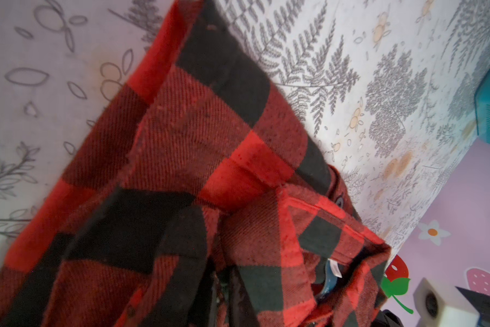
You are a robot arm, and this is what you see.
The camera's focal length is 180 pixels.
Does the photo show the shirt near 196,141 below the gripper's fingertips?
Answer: No.
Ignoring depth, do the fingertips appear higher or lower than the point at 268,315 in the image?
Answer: In the image, the fingertips appear higher than the point at 268,315.
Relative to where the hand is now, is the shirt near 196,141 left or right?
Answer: With respect to the fingers, the shirt near 196,141 is located on the left.
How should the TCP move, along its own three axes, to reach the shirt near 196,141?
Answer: In the tool frame, the offset from the fingertips to the shirt near 196,141 is 11 mm to the left, 63 mm up and 14 mm forward.
